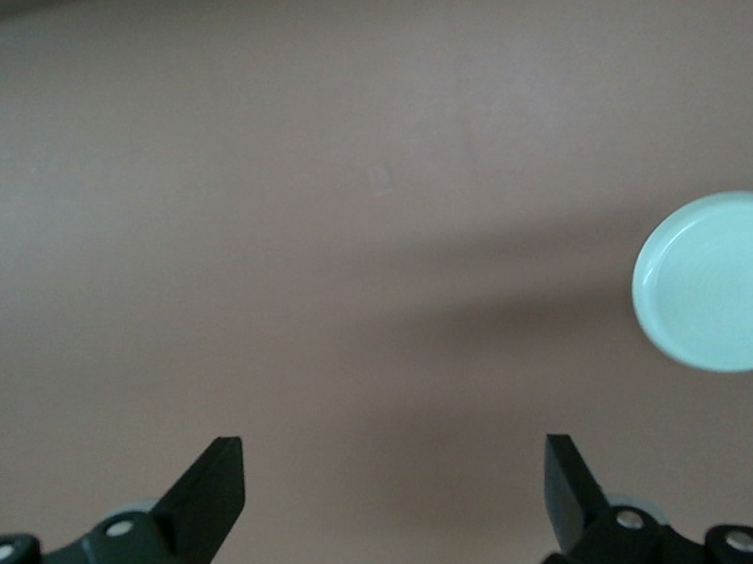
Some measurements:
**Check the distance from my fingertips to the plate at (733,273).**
Approx. 44.3 centimetres.

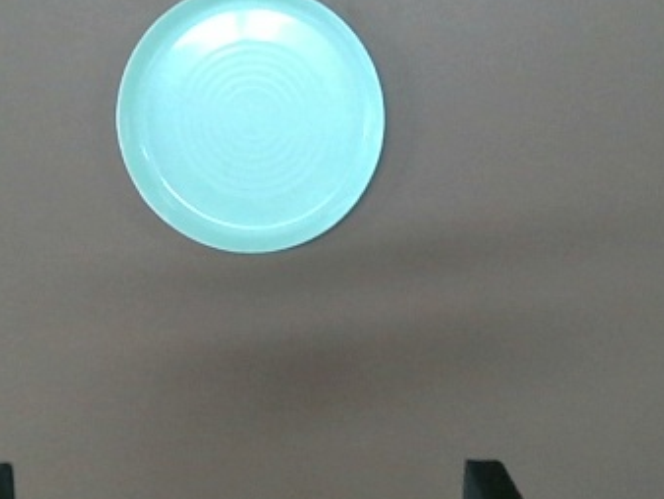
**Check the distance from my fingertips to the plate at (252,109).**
Approx. 38.7 centimetres.

